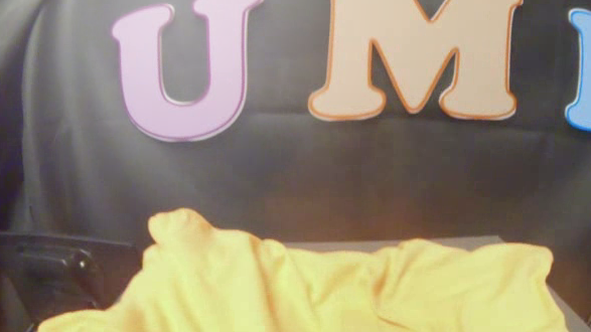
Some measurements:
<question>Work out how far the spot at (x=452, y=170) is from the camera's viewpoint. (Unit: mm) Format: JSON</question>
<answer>{"result_mm": 500}</answer>
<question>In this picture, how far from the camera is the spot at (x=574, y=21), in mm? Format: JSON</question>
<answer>{"result_mm": 366}</answer>
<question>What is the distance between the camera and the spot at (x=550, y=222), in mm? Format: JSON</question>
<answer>{"result_mm": 498}</answer>
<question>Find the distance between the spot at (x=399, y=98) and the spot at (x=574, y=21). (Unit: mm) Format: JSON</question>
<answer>{"result_mm": 369}</answer>
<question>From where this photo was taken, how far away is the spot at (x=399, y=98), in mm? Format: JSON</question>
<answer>{"result_mm": 473}</answer>
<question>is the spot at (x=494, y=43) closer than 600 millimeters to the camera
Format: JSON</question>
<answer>{"result": true}</answer>
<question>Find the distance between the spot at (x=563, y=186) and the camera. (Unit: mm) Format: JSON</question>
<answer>{"result_mm": 472}</answer>
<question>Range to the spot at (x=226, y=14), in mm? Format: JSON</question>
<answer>{"result_mm": 470}</answer>
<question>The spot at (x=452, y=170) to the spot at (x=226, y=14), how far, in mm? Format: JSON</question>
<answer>{"result_mm": 476}</answer>
